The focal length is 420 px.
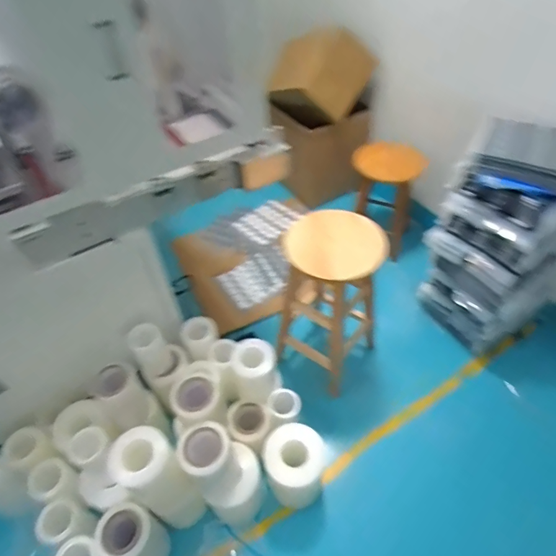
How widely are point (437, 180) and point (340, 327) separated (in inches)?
38.05

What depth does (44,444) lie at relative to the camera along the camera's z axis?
4.019ft

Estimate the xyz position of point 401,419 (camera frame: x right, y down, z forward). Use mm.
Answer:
(434, 500, 1470)

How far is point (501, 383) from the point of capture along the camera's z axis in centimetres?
152.8

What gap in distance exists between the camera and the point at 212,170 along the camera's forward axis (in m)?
1.139

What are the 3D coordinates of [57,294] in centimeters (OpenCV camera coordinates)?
(-60.2, 4.5, 113.8)

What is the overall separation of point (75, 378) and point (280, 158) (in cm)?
93.2

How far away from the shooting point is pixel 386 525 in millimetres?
1270

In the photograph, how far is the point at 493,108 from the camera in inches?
56.96

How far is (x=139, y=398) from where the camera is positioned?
140.5cm

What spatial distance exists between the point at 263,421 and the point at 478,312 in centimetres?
81.3

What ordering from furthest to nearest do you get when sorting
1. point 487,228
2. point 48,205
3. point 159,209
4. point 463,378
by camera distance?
point 463,378, point 487,228, point 159,209, point 48,205

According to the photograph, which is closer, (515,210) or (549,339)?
(515,210)

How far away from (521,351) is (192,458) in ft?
4.273

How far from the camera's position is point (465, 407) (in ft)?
4.848

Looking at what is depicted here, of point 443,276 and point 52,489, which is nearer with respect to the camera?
point 52,489

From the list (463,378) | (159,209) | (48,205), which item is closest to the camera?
(48,205)

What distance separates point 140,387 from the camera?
1.391 meters

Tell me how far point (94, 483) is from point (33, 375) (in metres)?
0.365

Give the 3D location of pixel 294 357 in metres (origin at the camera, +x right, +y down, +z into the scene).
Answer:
(0.066, 0.319, 1.679)

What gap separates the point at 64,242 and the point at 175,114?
1.615 feet

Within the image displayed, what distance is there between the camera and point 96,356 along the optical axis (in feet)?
4.280

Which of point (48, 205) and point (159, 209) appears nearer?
point (48, 205)
